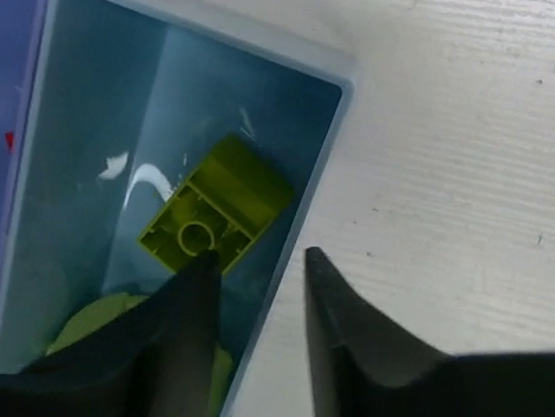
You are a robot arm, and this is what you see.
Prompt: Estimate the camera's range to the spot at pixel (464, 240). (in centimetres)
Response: ~19.7 cm

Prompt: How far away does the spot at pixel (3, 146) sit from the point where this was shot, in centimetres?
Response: ~21.9 cm

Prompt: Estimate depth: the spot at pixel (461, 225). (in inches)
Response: ~7.7 in

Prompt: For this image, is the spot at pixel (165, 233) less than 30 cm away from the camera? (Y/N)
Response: Y

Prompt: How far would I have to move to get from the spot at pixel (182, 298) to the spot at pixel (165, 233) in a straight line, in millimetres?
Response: ~92 mm

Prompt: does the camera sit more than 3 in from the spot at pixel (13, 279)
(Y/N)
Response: Y

